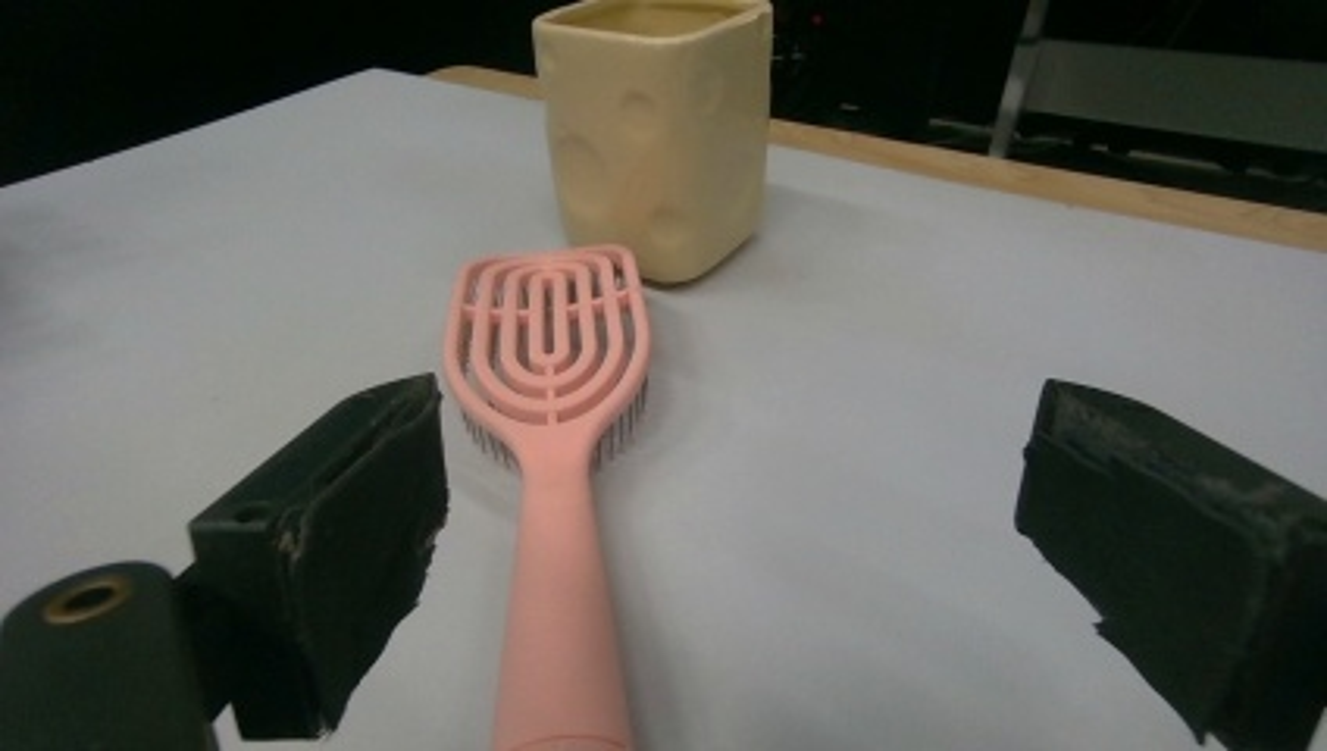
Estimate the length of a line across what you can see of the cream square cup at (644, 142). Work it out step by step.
Actual size: about 9.7 cm
Opposite edges: (549, 142), (765, 142)
Size in pixels = 765 - 549 = 216 px
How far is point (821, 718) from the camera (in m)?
0.169
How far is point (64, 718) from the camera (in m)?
0.048
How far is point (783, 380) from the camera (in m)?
0.267
